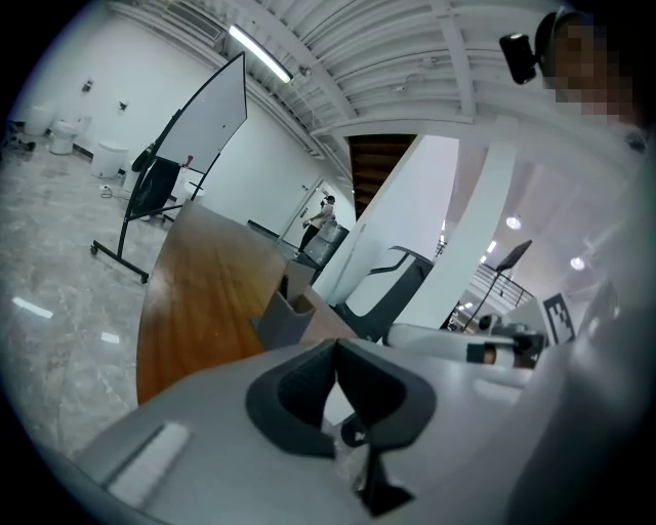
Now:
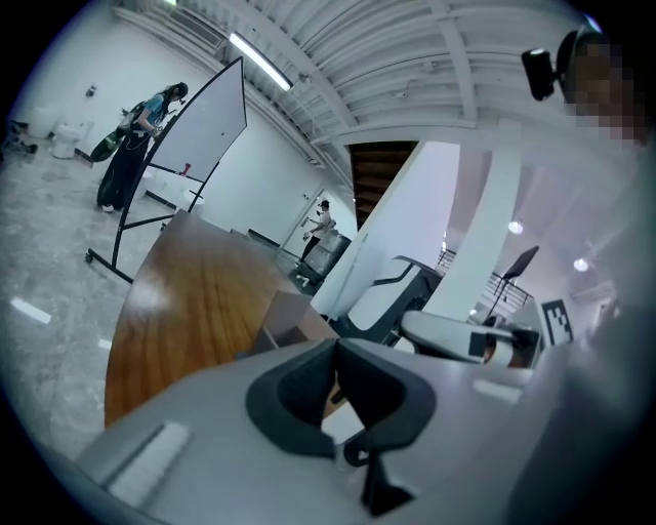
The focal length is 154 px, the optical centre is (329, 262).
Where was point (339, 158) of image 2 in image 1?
[339, 149]
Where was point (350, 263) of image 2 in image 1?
[348, 252]
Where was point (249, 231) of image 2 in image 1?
[248, 222]
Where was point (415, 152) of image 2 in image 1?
[413, 145]
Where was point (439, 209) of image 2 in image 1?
[436, 202]
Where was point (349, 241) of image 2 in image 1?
[347, 231]
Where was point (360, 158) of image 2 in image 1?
[359, 150]
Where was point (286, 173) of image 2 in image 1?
[285, 164]
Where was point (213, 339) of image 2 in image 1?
[231, 308]
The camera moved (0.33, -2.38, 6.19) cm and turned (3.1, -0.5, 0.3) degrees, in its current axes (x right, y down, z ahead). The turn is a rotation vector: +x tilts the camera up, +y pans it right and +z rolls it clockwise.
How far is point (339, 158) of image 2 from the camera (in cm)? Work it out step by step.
Match in image 1: (339, 149)
Lens distortion: too large to triangulate
Depth ≈ 274.3 cm
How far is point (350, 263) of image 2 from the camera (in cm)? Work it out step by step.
Match in image 1: (348, 252)
Lens distortion: small
With the camera's turn undone = (348, 252) rotated by (-3.1, 0.5, -0.3) degrees = (349, 260)
Shift in y = 260 - 263 = -3 px, too small to triangulate
Depth ≈ 133.7 cm
